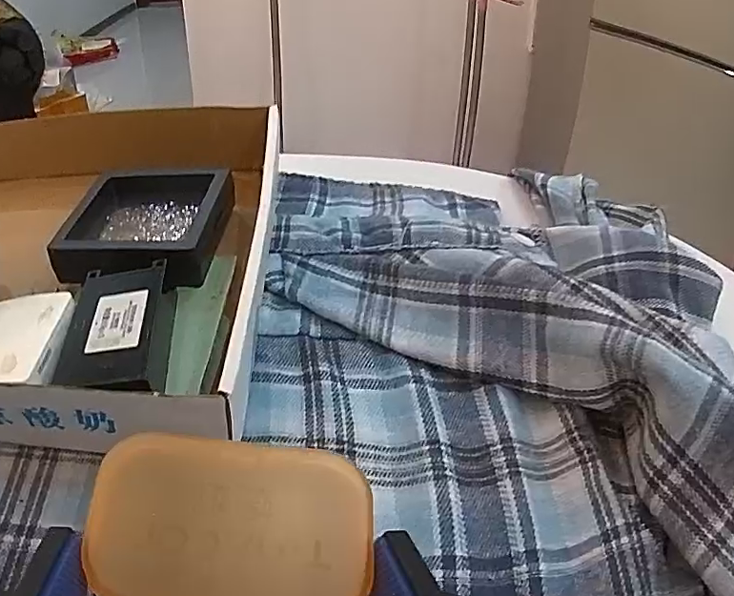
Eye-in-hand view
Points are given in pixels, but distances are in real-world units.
distance from the spot at pixel (x=485, y=156) to the spot at pixel (x=382, y=318)? A rough figure will do. Spell it out.
One hundred fifty-two centimetres.
Depth-wise, which is further back, the spot at pixel (x=424, y=292) or the spot at pixel (x=384, y=565)?
The spot at pixel (x=424, y=292).
camera to the spot at pixel (x=30, y=245) distance pls
A rough figure will do. Spell it out.
Twenty-six centimetres.
Measure how far the spot at pixel (x=709, y=315) and the spot at pixel (x=30, y=245) are from each other. A rough figure will do. Spell it out.
Thirty-three centimetres.
